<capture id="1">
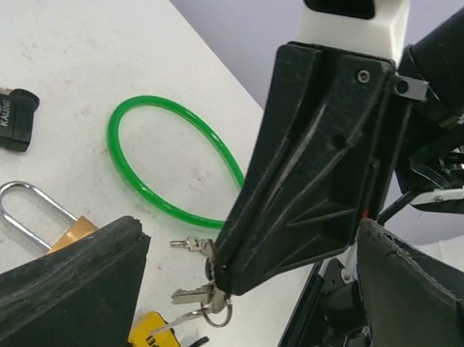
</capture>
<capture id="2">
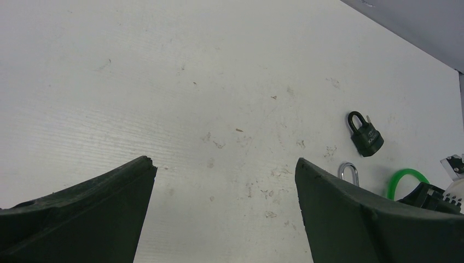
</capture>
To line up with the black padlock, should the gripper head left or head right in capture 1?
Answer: left
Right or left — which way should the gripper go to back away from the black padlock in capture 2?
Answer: left
